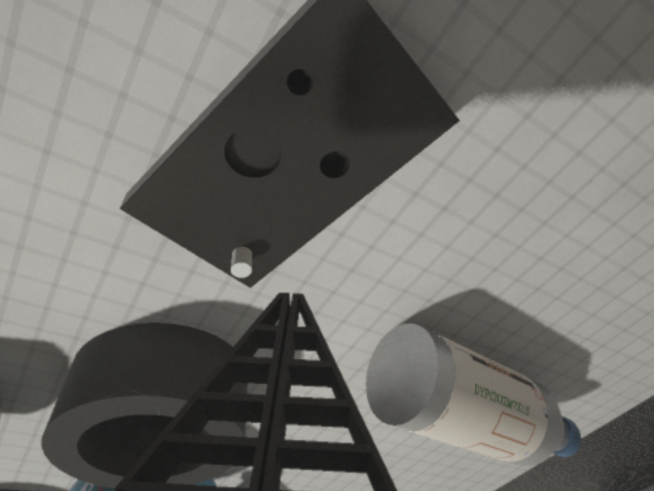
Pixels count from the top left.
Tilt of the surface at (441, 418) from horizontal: 14°
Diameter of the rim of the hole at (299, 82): 0.010 meters
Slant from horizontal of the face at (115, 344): 90°
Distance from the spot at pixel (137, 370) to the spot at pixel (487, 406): 0.203 meters
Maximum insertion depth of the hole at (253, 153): 0.005 meters
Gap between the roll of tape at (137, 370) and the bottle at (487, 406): 0.077 meters
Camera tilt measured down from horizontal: 49°
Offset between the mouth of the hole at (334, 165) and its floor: 0.011 meters
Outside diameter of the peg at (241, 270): 0.010 meters
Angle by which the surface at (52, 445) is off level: 0°
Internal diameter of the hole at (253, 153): 0.024 meters
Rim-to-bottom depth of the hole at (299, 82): 0.009 meters
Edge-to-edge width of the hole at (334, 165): 0.014 meters
